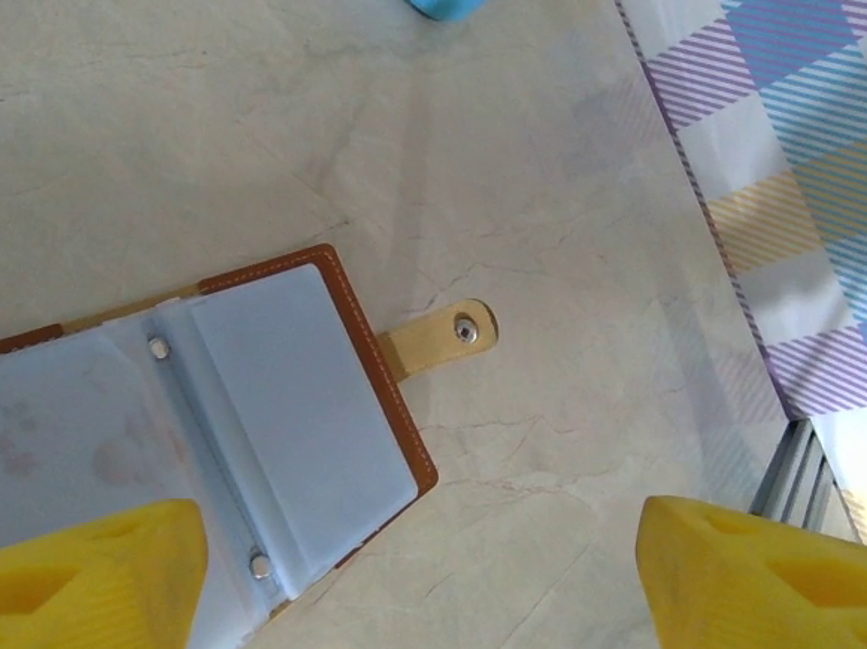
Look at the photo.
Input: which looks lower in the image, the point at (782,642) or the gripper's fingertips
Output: the point at (782,642)
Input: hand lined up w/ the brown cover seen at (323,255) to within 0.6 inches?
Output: no
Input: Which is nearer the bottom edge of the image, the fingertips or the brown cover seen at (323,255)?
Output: the fingertips
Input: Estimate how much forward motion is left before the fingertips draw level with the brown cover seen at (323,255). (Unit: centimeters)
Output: 14.3 centimeters
